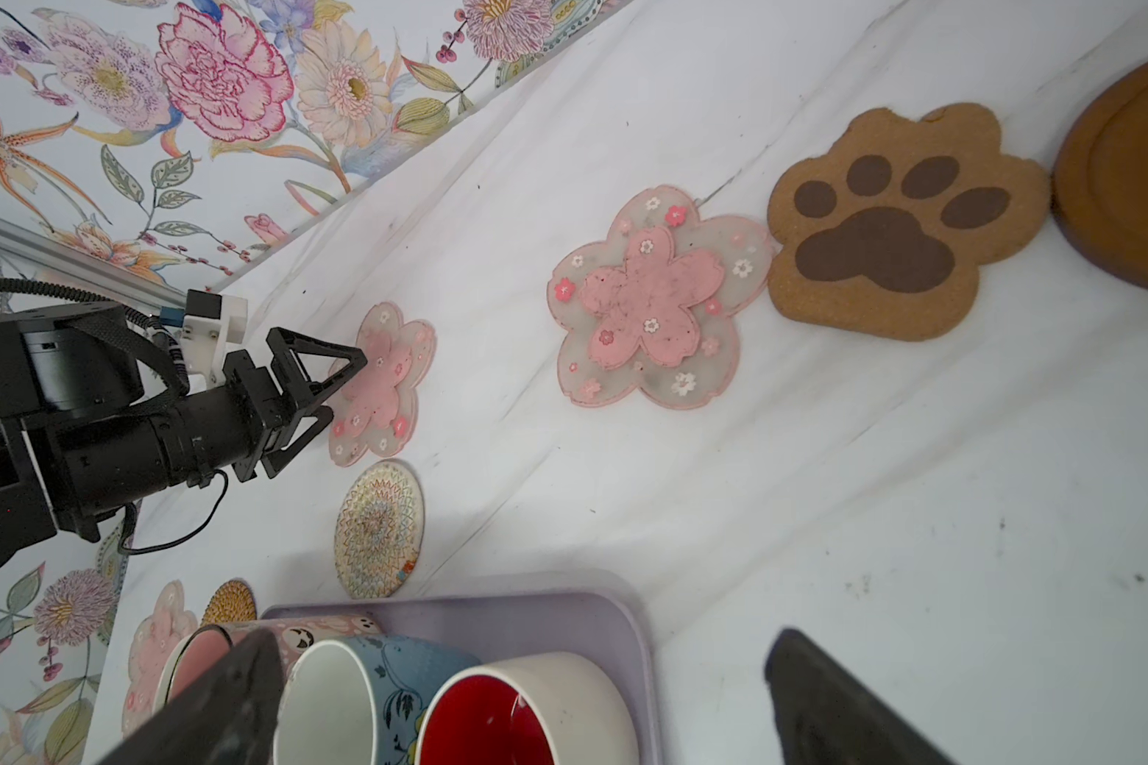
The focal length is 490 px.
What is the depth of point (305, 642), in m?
0.32
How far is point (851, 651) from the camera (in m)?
0.22
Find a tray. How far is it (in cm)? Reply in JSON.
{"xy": [583, 622], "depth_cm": 28.5}
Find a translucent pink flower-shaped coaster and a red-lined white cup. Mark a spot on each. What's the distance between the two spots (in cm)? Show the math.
Translucent pink flower-shaped coaster: pixel (647, 294), depth ≈ 33.1 cm
Red-lined white cup: pixel (525, 754), depth ≈ 27.7 cm
Gap across the image ≈ 26.4 cm
Depth gap = 33.1 - 27.7 = 5.4 cm
Total distance = sqrt(gap across the image^2 + depth gap^2) = sqrt(26.4^2 + 5.4^2) = 26.9 cm
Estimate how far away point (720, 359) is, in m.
0.29
